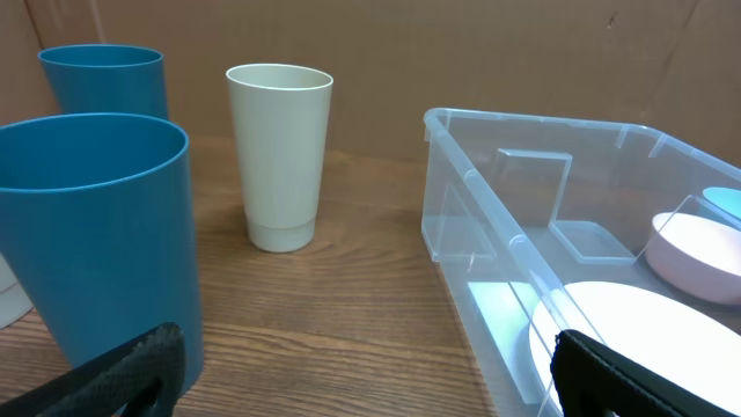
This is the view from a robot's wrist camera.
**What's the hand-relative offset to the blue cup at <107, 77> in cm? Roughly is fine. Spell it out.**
Twenty-one centimetres to the left; four centimetres up; twenty-four centimetres forward.

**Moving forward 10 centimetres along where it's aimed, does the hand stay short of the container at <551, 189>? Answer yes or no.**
Yes.

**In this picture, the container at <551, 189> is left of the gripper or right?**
Right.

